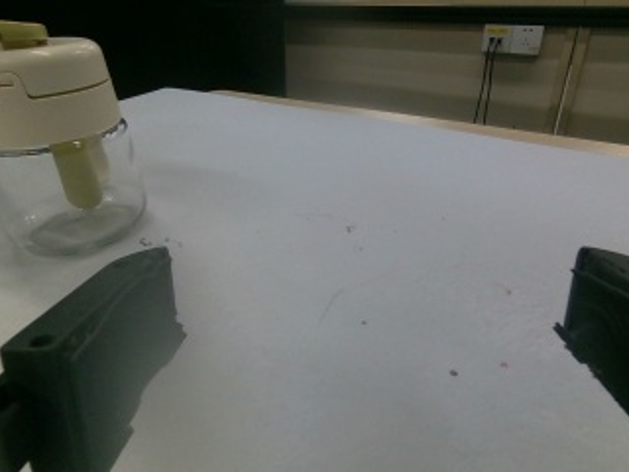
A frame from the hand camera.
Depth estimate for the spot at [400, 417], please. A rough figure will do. 157 mm
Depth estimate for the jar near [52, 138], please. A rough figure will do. 229 mm
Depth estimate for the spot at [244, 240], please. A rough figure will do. 271 mm
